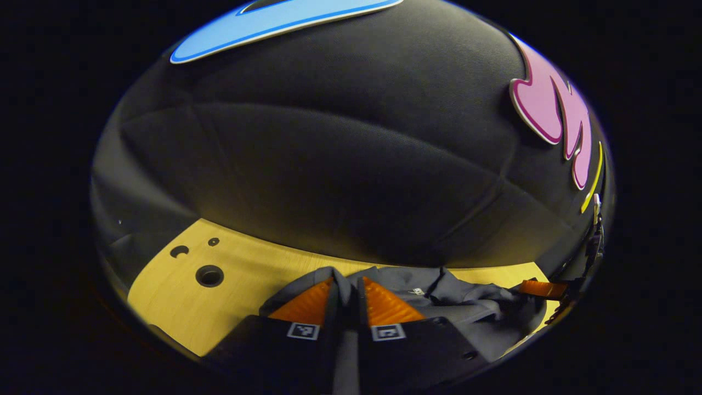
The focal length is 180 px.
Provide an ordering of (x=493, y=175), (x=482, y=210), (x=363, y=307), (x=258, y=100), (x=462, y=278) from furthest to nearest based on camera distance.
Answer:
(x=462, y=278)
(x=482, y=210)
(x=493, y=175)
(x=258, y=100)
(x=363, y=307)

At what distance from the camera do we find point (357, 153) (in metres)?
0.143

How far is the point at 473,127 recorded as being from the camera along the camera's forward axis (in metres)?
0.107

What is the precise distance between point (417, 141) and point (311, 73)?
4.08 inches

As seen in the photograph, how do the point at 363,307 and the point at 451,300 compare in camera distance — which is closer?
the point at 363,307

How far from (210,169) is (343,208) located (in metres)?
0.188

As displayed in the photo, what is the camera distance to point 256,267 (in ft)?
0.871

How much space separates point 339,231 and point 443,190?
0.144 m

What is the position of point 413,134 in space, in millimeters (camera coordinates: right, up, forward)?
(49, 60, 123)

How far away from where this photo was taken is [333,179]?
0.166 metres

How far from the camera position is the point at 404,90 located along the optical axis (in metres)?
0.099

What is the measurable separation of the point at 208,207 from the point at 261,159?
0.693ft

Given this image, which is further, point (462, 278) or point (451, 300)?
point (462, 278)

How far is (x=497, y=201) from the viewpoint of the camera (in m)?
0.155

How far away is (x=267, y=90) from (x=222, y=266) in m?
0.322

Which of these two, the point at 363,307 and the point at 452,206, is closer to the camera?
the point at 363,307

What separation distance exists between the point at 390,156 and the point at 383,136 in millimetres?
20

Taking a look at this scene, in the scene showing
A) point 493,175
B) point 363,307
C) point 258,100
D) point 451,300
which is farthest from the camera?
point 451,300

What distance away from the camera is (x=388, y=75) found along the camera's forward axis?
92 millimetres

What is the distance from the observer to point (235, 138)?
13.9 cm

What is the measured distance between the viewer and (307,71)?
0.306ft

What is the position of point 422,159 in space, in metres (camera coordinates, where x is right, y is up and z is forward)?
(0.061, 0.041, 0.138)

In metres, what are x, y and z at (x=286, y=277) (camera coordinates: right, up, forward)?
(-0.112, -0.150, 0.265)
